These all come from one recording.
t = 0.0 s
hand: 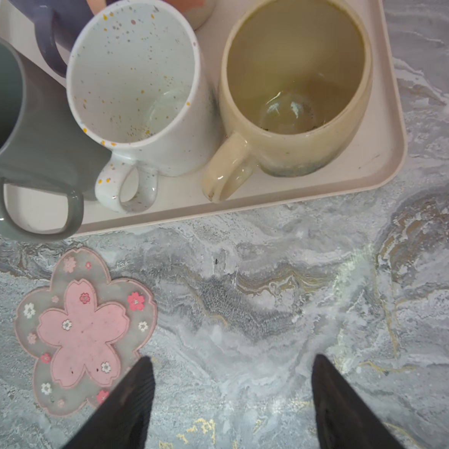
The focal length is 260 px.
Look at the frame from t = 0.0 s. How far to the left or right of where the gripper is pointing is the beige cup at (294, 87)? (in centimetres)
right by 5.8
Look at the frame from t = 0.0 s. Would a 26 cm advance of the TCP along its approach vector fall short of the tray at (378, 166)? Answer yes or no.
no
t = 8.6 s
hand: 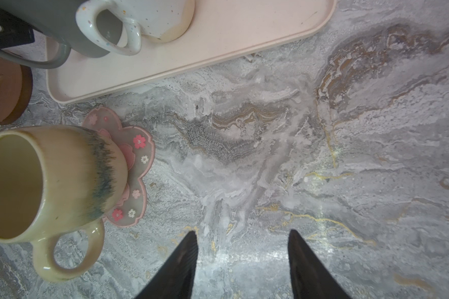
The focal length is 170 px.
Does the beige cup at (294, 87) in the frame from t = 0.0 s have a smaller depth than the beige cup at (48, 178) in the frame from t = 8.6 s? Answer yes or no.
no
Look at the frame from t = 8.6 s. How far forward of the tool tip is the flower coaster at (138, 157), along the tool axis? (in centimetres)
12.9
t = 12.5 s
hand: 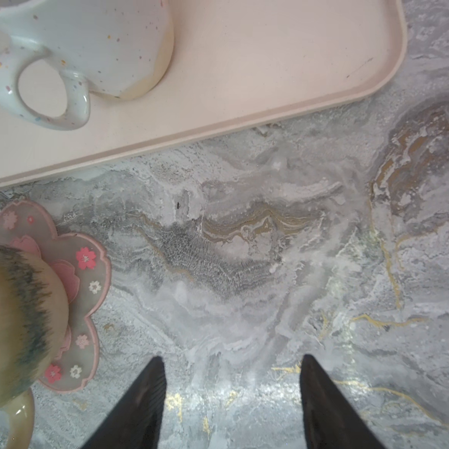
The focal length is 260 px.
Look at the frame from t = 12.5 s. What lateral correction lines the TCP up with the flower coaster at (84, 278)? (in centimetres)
left by 11.6
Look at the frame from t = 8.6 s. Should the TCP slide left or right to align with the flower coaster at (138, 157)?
left
